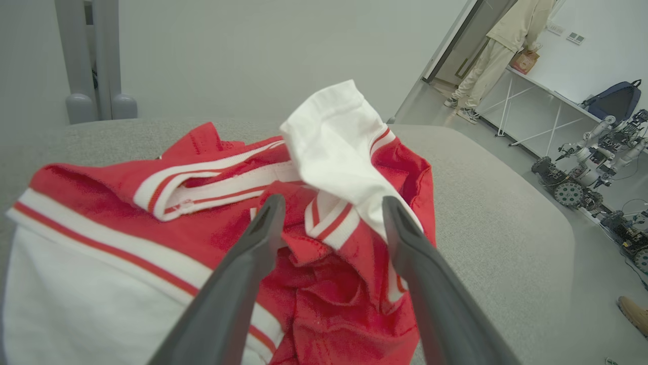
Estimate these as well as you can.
How far does the camera sit from the point at x=131, y=208? (Unit: centimeters)
11.9 centimetres
How far does the camera sit from the red jerseys seen at x=328, y=283? (Unit: centimeters)
12.3 centimetres
How far does the camera sit from the seat seen at x=495, y=202? (Unit: centimeters)
49.3 centimetres
How far does the camera sit from the point at x=501, y=23? (Unit: centimeters)
245.8 centimetres
How far does the camera sit from the point at x=347, y=161? (Unit: centimeters)
12.9 centimetres
How far does the camera sit from the point at x=193, y=100? (Unit: centimeters)
56.2 centimetres
